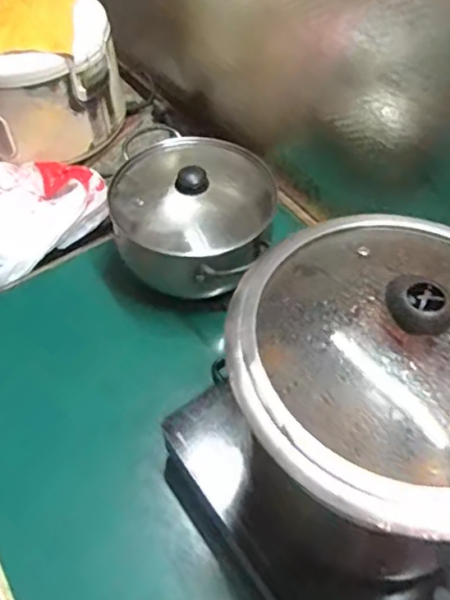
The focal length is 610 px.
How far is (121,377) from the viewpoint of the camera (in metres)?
0.795

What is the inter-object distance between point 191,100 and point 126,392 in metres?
0.629

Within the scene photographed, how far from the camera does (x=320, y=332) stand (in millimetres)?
463

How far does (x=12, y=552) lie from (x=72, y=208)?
480 millimetres

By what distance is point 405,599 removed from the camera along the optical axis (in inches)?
23.14

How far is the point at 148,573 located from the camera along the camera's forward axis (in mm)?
660

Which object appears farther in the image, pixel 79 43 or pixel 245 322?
pixel 79 43

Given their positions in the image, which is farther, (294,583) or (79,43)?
(79,43)

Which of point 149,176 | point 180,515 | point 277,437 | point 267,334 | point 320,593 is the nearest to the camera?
point 277,437

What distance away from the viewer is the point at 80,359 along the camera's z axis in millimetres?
817

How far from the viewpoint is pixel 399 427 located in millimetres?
425

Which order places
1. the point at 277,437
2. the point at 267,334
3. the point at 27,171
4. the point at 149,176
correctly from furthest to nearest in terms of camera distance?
the point at 27,171 → the point at 149,176 → the point at 267,334 → the point at 277,437

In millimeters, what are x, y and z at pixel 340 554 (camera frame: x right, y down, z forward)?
(105, 231, 616)

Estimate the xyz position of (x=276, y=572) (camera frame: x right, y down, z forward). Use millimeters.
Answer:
(47, 254, 629)

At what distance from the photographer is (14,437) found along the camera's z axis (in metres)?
0.755

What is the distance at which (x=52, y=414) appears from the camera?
0.774 meters

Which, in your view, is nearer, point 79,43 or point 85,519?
point 85,519

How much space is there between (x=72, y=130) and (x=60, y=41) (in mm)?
153

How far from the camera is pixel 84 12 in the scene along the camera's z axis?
3.006 ft

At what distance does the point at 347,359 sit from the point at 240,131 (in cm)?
84.1

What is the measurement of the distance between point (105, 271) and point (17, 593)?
1.350ft

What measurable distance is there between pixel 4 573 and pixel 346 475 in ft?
1.418

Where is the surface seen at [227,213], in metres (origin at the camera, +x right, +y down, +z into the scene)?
(0.002, -0.117, 0.813)
